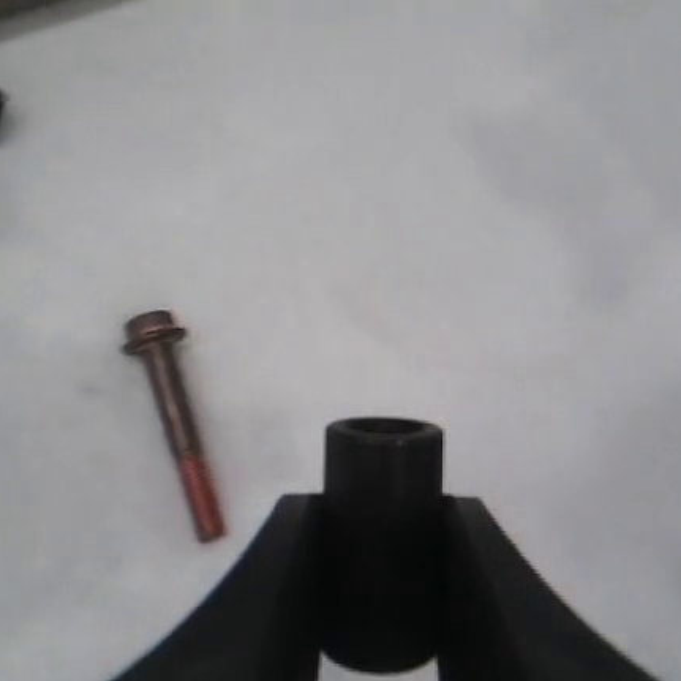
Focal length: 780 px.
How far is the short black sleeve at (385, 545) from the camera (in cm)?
10.8
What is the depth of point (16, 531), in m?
0.214
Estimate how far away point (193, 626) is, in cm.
8.0
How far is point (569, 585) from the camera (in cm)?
27.8
